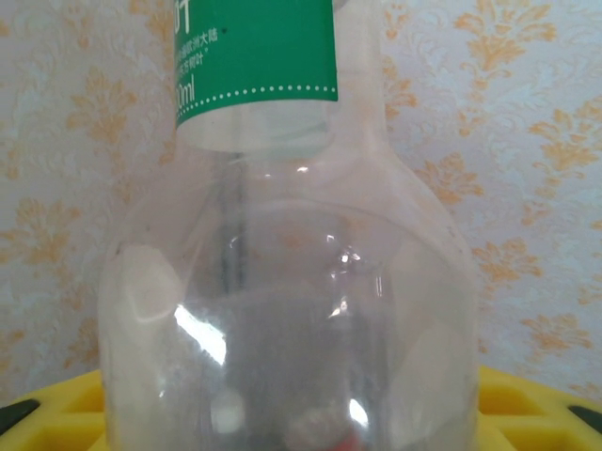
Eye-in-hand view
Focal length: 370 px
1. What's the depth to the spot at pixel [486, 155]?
Looks like 29.1 centimeters.
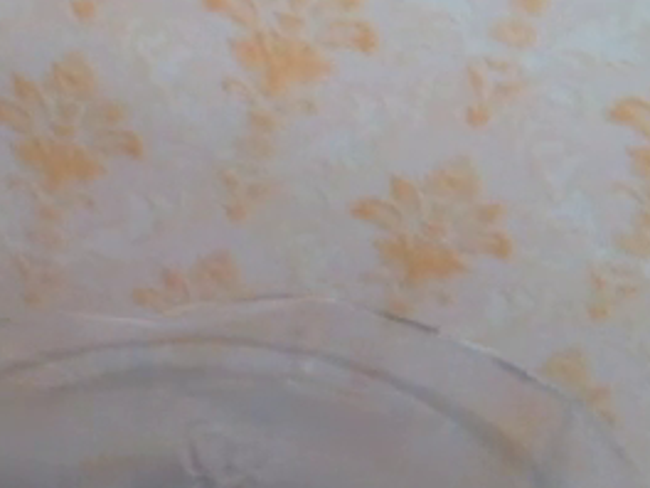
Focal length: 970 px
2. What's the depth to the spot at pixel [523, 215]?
Looks like 37.2 centimeters.
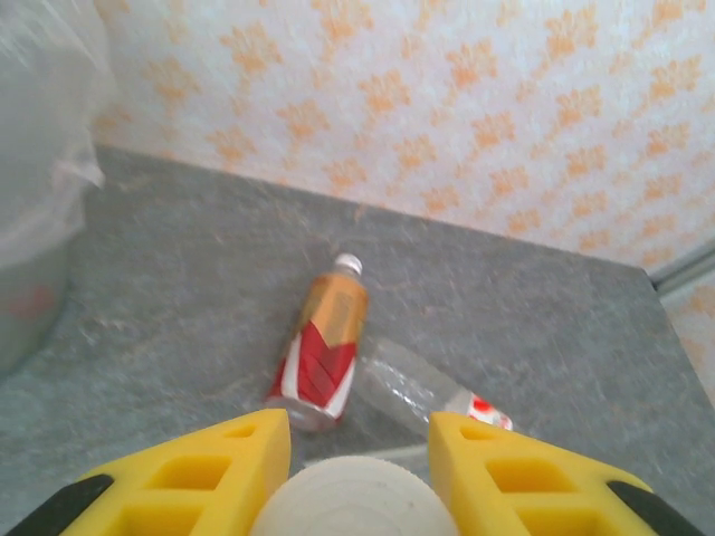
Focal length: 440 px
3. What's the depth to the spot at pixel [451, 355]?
Looks like 52.0 centimeters.
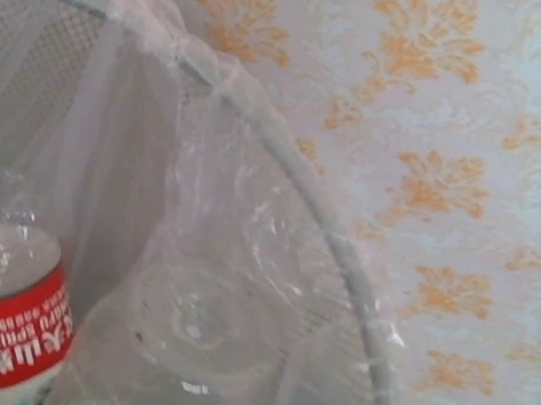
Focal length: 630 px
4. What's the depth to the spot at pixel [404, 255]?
Looks like 41.5 centimeters.
